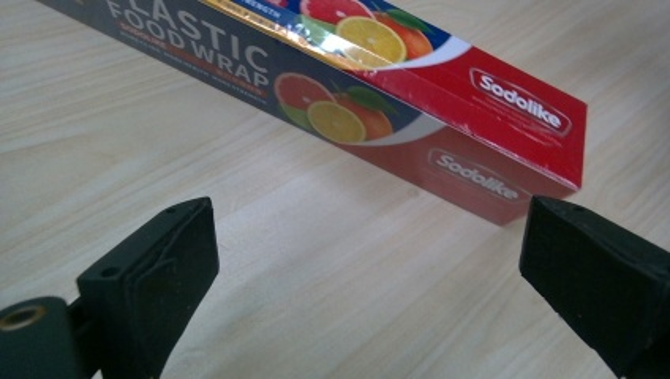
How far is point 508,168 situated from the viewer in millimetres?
150

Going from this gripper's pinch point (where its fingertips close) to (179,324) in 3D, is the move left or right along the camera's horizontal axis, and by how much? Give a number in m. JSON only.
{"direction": "left", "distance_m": 0.044}

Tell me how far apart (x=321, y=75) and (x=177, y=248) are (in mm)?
102

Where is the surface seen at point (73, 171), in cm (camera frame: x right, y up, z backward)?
(-11.7, 0.8, -15.2)

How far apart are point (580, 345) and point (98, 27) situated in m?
0.297

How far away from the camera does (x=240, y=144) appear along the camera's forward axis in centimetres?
17.5

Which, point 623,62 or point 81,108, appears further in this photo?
point 623,62

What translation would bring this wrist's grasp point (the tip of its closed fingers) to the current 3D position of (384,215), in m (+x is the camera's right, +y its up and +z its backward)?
(0.016, -0.006, -0.062)

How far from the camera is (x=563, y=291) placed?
79mm

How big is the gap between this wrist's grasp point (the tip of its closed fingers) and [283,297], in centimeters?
6.2

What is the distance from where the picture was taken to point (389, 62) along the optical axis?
148 millimetres

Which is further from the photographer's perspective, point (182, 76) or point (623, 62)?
point (623, 62)

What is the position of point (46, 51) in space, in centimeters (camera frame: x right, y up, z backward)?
(-14.7, 7.0, -17.3)

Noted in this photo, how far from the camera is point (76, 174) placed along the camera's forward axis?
152 mm

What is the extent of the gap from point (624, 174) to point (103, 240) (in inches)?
11.92

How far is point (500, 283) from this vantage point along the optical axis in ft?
0.570

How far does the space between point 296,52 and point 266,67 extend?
20mm

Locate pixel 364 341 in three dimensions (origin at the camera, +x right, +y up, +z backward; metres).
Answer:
(0.013, -0.066, -0.149)

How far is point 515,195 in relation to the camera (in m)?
0.162

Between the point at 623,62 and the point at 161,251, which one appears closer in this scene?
the point at 161,251

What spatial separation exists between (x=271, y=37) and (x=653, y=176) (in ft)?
0.864

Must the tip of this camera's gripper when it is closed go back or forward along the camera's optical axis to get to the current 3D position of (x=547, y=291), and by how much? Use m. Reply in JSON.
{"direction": "back", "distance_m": 0.029}

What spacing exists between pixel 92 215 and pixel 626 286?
7.06 inches

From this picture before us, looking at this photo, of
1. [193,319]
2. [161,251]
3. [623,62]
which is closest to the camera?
[161,251]

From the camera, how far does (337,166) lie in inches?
7.16

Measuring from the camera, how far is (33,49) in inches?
6.76

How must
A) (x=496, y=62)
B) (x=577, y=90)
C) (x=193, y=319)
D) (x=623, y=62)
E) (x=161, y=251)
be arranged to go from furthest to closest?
(x=623, y=62), (x=577, y=90), (x=496, y=62), (x=193, y=319), (x=161, y=251)
